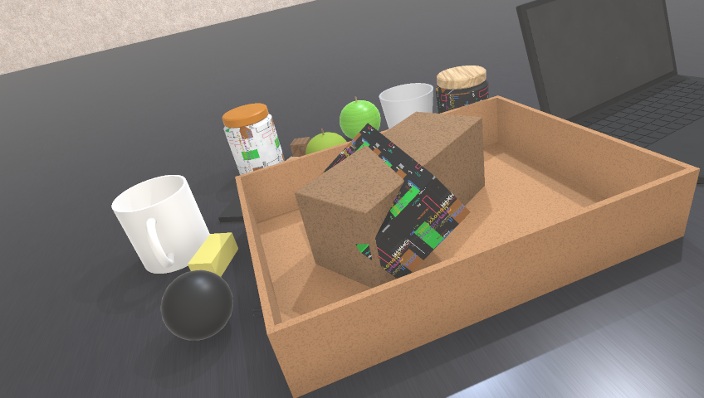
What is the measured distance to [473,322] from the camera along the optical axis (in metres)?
0.373

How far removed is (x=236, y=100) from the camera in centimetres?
121.3

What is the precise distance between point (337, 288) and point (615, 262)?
26.9 centimetres

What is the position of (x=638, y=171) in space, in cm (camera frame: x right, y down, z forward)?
(29.3, -2.8, 43.5)

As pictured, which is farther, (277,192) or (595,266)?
(277,192)

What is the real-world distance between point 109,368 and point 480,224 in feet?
1.358

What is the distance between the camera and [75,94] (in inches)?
72.57

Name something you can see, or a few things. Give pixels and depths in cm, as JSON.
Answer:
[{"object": "laptop", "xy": [615, 73], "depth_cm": 67.9}, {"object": "block", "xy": [214, 254], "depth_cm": 50.2}, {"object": "mug", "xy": [163, 217], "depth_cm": 50.1}]

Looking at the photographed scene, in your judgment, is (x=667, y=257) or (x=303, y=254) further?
(x=303, y=254)

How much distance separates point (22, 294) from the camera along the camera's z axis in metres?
0.553

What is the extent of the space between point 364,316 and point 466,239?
0.191 m

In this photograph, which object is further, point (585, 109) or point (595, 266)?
point (585, 109)

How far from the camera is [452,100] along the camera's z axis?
24.95 inches

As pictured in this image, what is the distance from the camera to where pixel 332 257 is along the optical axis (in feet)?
1.488

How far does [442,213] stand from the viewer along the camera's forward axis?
41.0cm

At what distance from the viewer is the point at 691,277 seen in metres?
0.373

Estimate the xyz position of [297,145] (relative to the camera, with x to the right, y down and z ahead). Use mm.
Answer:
(-95, -94, 747)

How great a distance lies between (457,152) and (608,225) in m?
0.171
